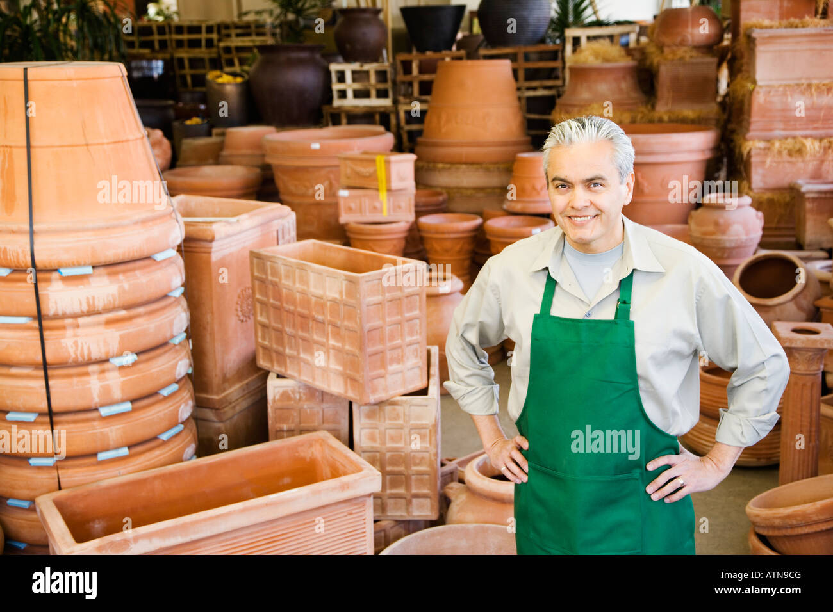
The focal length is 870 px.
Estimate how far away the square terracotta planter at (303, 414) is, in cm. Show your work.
Opposite edges: (267, 409), (349, 409)
Real size ≈ 31.1 cm
Size in pixels = 349 - 267 = 82 px
Distance from the camera = focal length * real size / size in pixels = 870 * 31.1 / 82 = 330.0 cm
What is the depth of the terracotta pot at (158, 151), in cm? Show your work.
Opposite edges: (149, 127), (164, 171)
Real size ≈ 31.8 cm
Size in pixels = sqrt((164 - 149)^2 + (171 - 127)^2) = 46 px
Distance from the camera = focal length * real size / size in pixels = 870 * 31.8 / 46 = 601.4 cm
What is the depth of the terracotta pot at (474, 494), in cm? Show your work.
Opposite edges: (482, 453), (482, 523)
Real size ≈ 25.0 cm
Size in pixels = 523 - 453 = 70 px
Distance from the camera = focal length * real size / size in pixels = 870 * 25.0 / 70 = 310.7 cm
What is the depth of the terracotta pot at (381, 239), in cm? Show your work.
Opposite edges: (344, 227), (406, 237)
Real size ≈ 37.1 cm
Size in pixels = sqrt((406 - 344)^2 + (237 - 227)^2) = 63 px
Distance from the camera = focal length * real size / size in pixels = 870 * 37.1 / 63 = 512.3 cm
